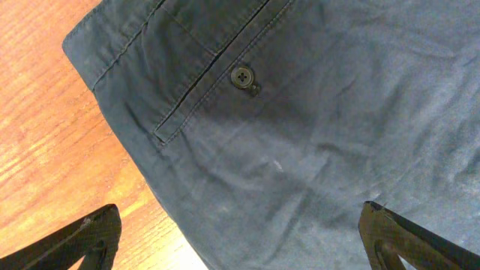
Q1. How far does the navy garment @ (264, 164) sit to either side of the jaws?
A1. 0.018m to the right

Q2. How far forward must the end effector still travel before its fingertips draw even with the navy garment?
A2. 0.071m

